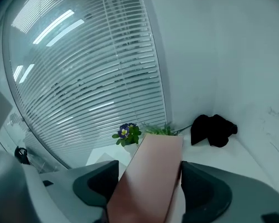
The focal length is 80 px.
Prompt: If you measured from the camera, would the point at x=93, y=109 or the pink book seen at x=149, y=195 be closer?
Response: The pink book seen at x=149, y=195 is the nearer one.

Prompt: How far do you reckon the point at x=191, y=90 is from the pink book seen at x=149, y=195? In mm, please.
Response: They're about 411 millimeters apart.

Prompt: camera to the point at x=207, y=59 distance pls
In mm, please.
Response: The point at x=207, y=59 sits about 277 millimeters away.

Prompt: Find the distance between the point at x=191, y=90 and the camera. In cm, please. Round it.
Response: Roughly 34 centimeters from the viewpoint.

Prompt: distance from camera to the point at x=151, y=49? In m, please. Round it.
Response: It's roughly 0.32 meters from the lens.

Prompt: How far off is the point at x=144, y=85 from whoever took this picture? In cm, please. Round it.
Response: Depth: 39 centimeters.

